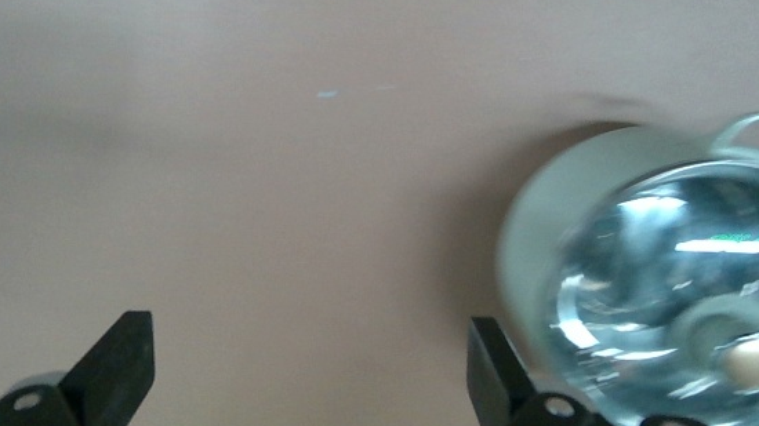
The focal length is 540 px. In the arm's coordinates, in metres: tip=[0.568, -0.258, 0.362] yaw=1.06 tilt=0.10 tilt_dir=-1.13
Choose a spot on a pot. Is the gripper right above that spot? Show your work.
Pot: at (658, 288)
Where the gripper would land: (356, 142)
Gap right in the picture ≈ 0.242 m
Gap up in the picture ≈ -0.098 m
Picture right, in the arm's axes = (cos(yaw), sin(yaw)) = (cos(1.06), sin(1.06)) = (0.489, 0.872)
Picture up, in the arm's axes = (-sin(yaw), cos(yaw)) = (-0.872, 0.489)
Move = gap right * picture right + gap up * picture up = 0.242 * (0.489, 0.872) + (-0.098) * (-0.872, 0.489) = (0.204, 0.163) m
Target = tip + move = (0.568, -0.258) + (0.204, 0.163) = (0.772, -0.095) m
Distance to move = sqrt(0.204^2 + 0.163^2) = 0.261 m
Lined up (within 0.02 m)? 0.261 >= 0.02, so no
